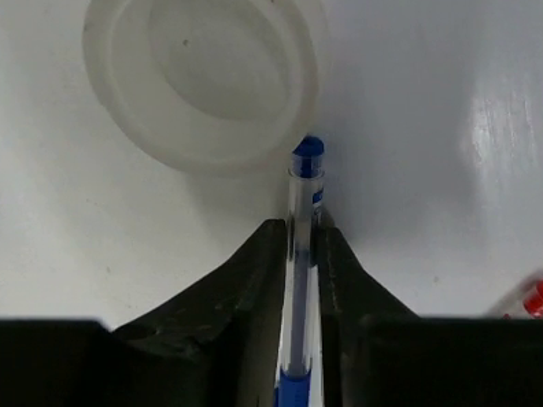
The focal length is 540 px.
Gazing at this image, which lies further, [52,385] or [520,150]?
[520,150]

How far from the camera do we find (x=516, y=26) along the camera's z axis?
108 millimetres

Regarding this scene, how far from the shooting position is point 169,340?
0.070m

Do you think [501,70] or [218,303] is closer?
[218,303]

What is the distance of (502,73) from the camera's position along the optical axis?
114mm

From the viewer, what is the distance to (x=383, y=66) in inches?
4.72

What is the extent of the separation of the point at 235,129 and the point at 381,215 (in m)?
0.045

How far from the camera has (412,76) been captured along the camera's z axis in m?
0.120

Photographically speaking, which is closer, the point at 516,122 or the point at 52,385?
the point at 52,385

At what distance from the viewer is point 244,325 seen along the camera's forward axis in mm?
84

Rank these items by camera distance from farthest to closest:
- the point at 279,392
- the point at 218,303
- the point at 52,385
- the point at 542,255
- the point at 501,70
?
the point at 279,392, the point at 542,255, the point at 501,70, the point at 218,303, the point at 52,385

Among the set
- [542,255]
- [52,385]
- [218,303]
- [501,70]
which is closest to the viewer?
[52,385]

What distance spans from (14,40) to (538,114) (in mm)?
129

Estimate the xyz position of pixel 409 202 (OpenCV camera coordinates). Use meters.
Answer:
(0.036, 0.000, 0.139)

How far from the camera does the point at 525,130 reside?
4.74 inches

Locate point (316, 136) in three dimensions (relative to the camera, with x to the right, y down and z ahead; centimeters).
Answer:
(1.1, -1.7, 13.2)

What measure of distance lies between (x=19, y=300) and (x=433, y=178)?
15.0cm

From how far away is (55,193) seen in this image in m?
0.166

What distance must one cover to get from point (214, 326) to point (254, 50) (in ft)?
0.228

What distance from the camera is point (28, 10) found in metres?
0.133

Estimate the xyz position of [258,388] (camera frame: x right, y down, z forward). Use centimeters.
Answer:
(-0.2, 3.4, 10.2)

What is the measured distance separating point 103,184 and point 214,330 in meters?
0.094
